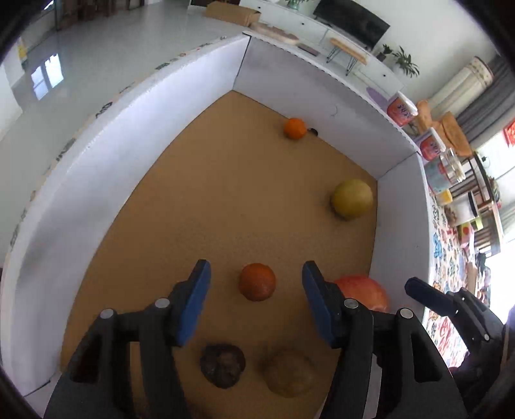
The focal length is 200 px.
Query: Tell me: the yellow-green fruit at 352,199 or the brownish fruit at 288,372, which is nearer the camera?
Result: the brownish fruit
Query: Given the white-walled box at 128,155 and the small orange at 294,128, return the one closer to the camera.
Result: the white-walled box
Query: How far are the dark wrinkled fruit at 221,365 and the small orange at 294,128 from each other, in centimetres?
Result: ~27.5 centimeters
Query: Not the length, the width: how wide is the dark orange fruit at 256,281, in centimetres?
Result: ~3.1 centimeters
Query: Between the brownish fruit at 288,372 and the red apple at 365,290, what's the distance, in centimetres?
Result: ~9.4 centimeters
